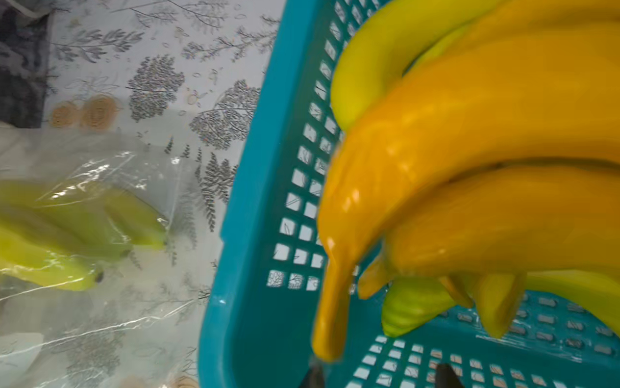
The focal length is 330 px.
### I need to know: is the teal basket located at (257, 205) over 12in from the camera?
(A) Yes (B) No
B

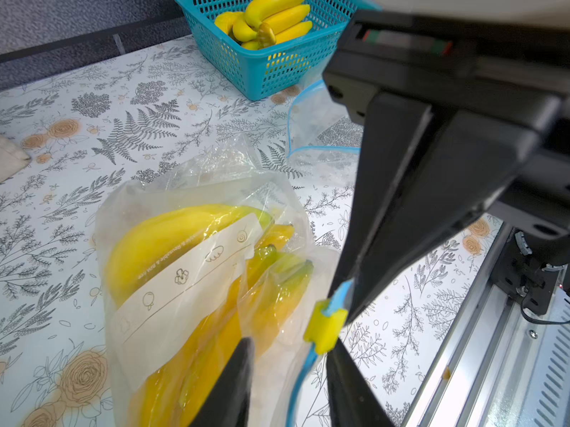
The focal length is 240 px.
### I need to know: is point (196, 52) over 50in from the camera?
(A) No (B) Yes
A

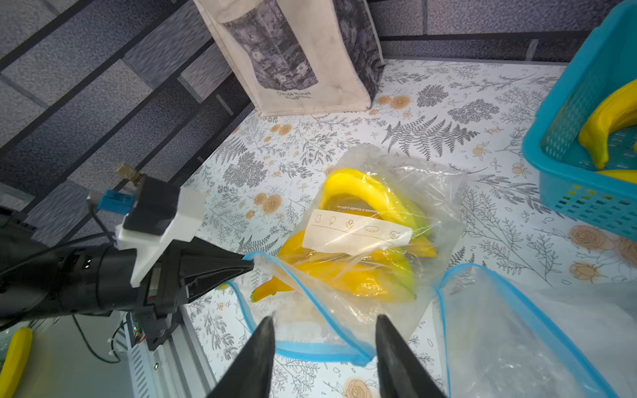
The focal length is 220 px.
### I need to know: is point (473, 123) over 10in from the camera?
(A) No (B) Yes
B

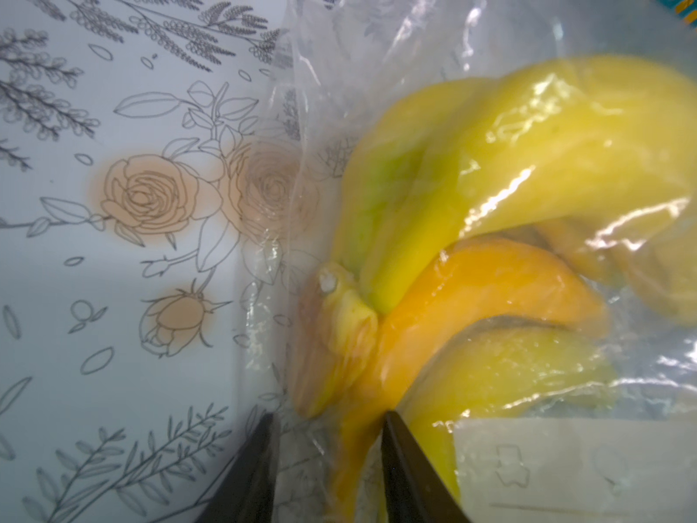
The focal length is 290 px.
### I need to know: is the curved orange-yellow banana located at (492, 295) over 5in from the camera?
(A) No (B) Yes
A

